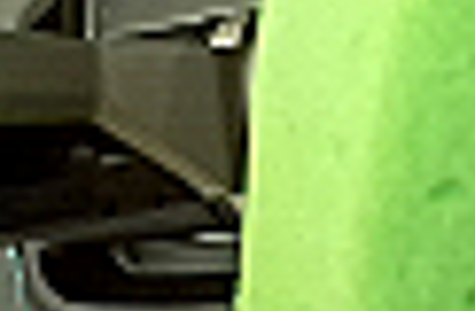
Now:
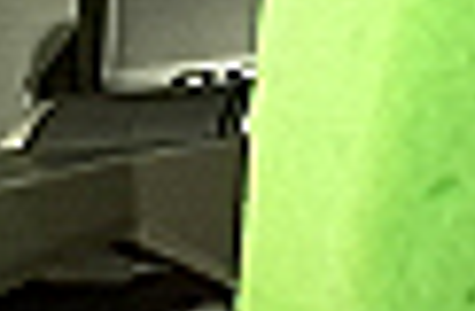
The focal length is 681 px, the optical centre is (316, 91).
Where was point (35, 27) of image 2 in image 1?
out of view
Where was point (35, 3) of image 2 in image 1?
out of view
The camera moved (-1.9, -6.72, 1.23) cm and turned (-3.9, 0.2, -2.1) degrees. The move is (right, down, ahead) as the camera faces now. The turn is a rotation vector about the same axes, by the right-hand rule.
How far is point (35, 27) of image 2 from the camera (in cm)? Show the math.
Match in image 1: out of view, so can't triangulate
Estimated depth ~ 50.0 cm
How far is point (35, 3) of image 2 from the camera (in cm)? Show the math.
Match in image 1: out of view, so can't triangulate
Estimated depth ~ 50.2 cm
